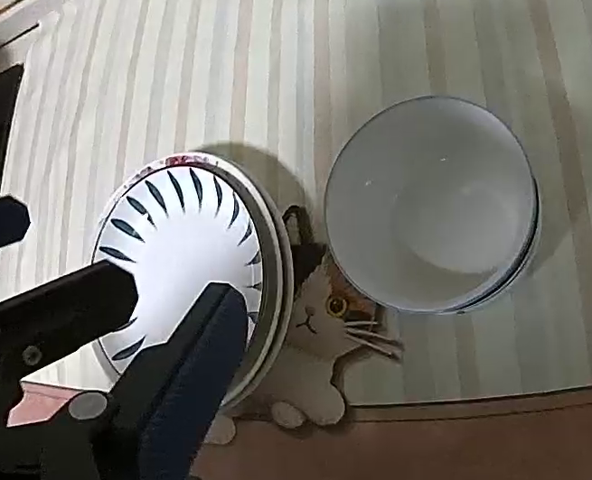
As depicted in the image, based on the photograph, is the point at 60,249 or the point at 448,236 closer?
the point at 448,236

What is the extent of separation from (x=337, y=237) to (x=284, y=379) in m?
0.148

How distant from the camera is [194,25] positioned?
1.720ft

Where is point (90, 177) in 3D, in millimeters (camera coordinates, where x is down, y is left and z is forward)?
(-56, 215, 550)

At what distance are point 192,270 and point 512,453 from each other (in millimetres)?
271

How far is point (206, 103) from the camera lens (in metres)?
0.492

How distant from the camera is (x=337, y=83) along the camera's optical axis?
1.416ft

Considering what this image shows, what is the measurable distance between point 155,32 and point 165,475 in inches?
21.43

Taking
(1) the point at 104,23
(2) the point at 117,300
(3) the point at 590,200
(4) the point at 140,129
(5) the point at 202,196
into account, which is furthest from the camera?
(1) the point at 104,23

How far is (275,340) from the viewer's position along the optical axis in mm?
380

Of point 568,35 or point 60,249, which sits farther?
point 60,249

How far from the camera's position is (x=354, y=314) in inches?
15.27

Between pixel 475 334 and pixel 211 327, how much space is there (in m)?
0.277

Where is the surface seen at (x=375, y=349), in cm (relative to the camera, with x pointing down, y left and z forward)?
(7.6, -5.2, 37.7)

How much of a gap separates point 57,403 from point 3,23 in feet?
1.696

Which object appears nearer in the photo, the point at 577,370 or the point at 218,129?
the point at 577,370

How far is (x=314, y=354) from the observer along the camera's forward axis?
0.397 m

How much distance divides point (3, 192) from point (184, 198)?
341 millimetres

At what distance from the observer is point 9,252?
0.603 m

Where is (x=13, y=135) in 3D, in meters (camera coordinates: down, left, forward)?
(-0.115, 0.374, 0.651)

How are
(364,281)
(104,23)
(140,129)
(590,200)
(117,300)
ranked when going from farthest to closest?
(104,23) → (140,129) → (590,200) → (364,281) → (117,300)

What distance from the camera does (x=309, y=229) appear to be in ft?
1.369

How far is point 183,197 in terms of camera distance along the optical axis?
44.6cm
